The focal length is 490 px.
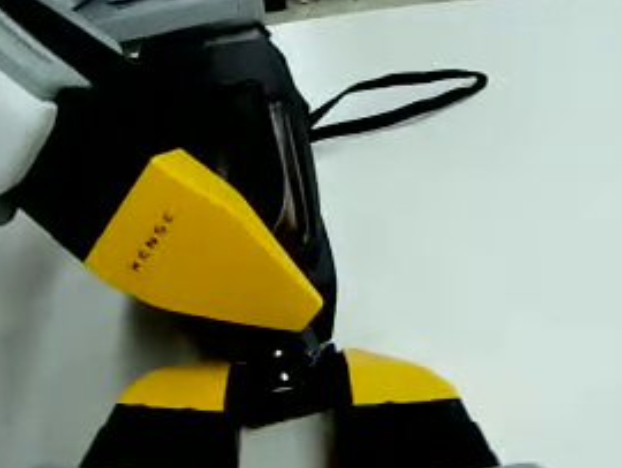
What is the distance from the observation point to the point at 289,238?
119 mm

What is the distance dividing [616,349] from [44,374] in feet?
0.558

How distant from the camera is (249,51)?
0.377 ft

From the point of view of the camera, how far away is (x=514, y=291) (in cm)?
14.6

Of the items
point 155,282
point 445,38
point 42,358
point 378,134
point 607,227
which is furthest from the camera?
point 445,38

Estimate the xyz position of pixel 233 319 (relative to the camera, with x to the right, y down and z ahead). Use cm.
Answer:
(-1.5, 1.8, 9.8)

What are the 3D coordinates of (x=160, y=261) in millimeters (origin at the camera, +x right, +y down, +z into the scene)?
(-27, 6, 87)

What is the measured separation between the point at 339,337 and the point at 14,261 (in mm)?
140

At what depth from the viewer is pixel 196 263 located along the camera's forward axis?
0.295 feet

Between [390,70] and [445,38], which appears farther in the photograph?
[445,38]

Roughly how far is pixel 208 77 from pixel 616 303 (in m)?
0.138

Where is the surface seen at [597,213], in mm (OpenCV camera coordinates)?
(112, -3, 168)

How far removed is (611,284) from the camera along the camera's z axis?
0.139 metres

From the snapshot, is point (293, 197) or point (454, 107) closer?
point (293, 197)

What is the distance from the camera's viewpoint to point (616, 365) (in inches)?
4.53

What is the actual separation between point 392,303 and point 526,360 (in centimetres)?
4.6

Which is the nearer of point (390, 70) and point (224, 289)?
point (224, 289)

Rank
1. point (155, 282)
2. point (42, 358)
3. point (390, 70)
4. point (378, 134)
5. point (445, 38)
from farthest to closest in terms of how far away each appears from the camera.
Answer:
1. point (445, 38)
2. point (390, 70)
3. point (378, 134)
4. point (42, 358)
5. point (155, 282)

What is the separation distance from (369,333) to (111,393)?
0.077 metres

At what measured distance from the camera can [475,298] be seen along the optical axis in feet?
0.482

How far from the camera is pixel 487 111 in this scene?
0.251 meters

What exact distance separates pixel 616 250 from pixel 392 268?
82mm

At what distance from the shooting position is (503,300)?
14.4cm
